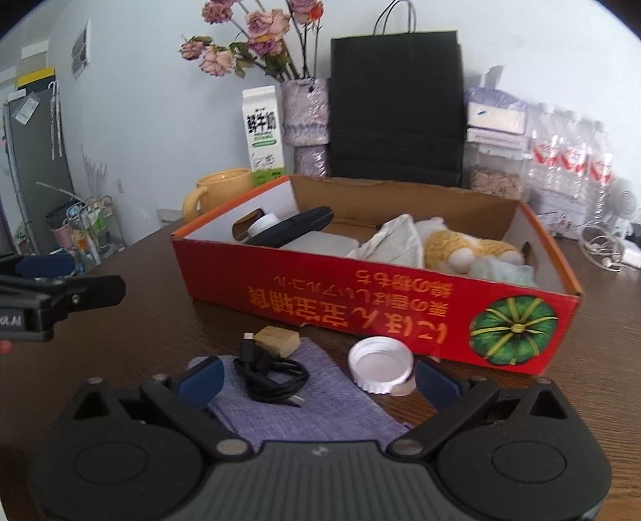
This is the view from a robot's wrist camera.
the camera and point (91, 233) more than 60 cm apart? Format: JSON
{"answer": true}
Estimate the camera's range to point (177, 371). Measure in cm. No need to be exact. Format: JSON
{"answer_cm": 21}
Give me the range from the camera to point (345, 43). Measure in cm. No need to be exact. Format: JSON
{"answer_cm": 43}
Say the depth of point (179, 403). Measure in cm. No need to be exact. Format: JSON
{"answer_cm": 7}
